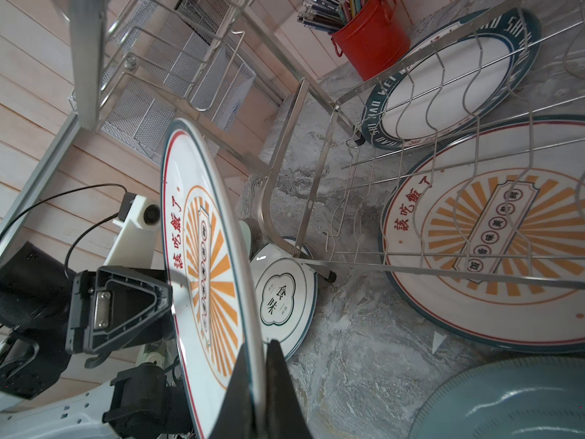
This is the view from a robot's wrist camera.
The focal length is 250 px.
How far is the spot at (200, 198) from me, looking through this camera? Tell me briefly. Around 144 mm.
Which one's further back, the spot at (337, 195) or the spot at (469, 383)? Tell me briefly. It's the spot at (337, 195).
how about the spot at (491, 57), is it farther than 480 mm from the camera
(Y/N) N
